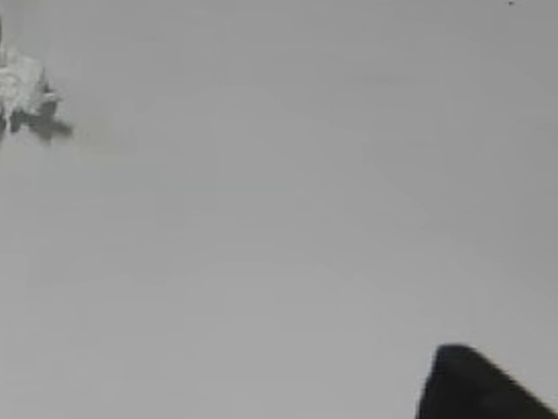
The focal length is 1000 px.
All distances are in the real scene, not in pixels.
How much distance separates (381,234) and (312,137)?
5.7 centimetres

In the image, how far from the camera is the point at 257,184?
1.349ft

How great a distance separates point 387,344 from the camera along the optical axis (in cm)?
37.2

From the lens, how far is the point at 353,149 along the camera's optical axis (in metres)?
0.432

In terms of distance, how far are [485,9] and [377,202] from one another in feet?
0.471

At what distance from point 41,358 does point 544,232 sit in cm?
20.8

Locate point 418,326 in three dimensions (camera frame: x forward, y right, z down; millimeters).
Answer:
(380, 52, 44)

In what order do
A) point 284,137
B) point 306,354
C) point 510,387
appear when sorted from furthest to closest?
point 284,137 > point 306,354 > point 510,387

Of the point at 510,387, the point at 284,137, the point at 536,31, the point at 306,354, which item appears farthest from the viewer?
the point at 536,31

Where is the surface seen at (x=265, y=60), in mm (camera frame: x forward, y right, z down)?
(459, -6, -68)

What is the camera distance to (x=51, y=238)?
0.378 m

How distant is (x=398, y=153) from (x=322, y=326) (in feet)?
0.321

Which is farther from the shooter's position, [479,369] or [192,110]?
[192,110]

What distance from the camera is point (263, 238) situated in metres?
0.394

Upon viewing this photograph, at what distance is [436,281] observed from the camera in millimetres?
394

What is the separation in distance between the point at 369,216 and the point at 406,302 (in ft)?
0.137

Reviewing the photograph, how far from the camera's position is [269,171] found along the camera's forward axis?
41.7 cm

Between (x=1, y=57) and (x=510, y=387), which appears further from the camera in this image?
(x=1, y=57)

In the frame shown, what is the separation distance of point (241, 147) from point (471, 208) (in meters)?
0.098

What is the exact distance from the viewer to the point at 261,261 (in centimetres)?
38.7

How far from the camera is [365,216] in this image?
0.409m

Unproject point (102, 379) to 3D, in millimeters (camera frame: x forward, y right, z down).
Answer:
(343, -61, 59)

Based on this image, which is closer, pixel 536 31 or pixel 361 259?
pixel 361 259
